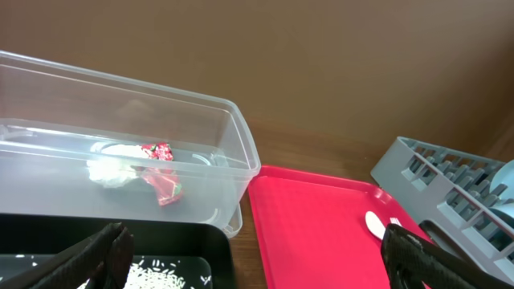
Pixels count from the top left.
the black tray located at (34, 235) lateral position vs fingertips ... 7 inches to the left.
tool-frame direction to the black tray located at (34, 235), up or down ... Down.
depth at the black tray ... 9 inches.
